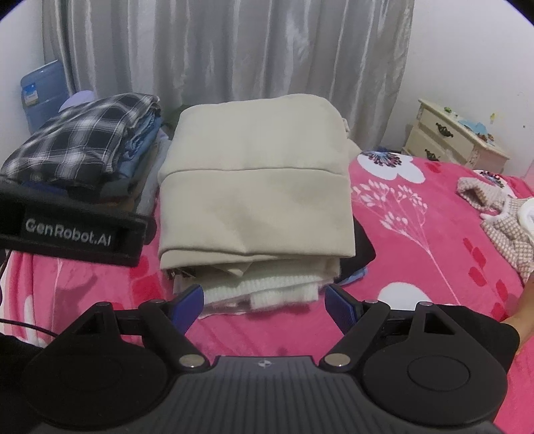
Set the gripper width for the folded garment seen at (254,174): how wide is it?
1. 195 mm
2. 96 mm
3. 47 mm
1
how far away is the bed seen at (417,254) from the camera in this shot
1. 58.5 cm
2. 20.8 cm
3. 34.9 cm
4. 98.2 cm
3
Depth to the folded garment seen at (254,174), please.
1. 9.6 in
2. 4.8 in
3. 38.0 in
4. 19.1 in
1
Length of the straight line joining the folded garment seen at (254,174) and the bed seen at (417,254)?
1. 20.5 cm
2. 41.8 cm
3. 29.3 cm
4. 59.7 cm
3
